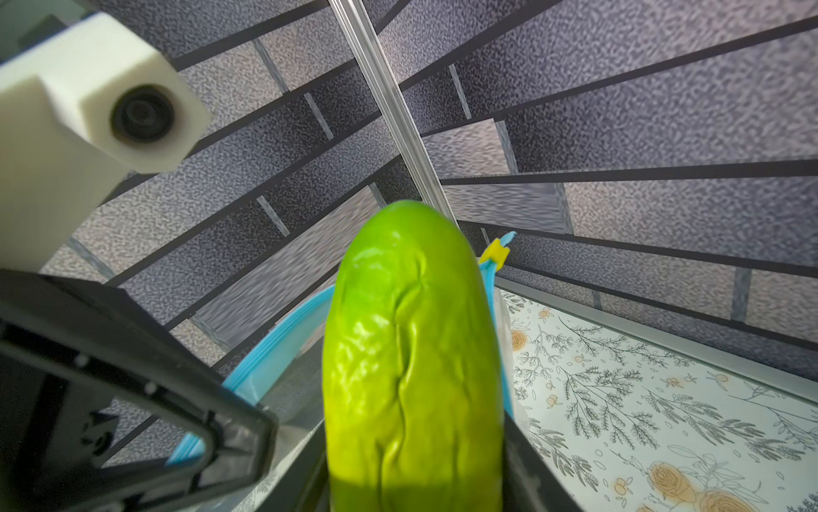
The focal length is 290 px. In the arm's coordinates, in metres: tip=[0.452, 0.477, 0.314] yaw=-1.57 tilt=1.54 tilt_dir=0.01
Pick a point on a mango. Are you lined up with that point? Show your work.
Mango: pixel (412, 355)
Spot straight below the gripper: (414, 421)
Offset right in the picture ≈ 0.016 m
Offset up in the picture ≈ -0.011 m (measured parallel to the ground, though from here the point appears above the landing spot)
Picture right, in the arm's axes = (cos(yaw), sin(yaw)) = (cos(-1.57), sin(-1.57)) = (0.001, -1.000)
Picture up, in the arm's axes = (-sin(yaw), cos(yaw)) = (1.000, 0.001)
Move = offset right × picture right + offset up × picture up = 0.016 × (0.001, -1.000) + (-0.011) × (1.000, 0.001) = (-0.011, -0.016) m
Goal = tip + move = (0.452, 0.477) + (-0.011, -0.016) = (0.441, 0.461) m
Distance to move = √((-0.011)² + (-0.016)²) = 0.019 m
Lined up (within 0.02 m)? 0.019 < 0.02, so yes
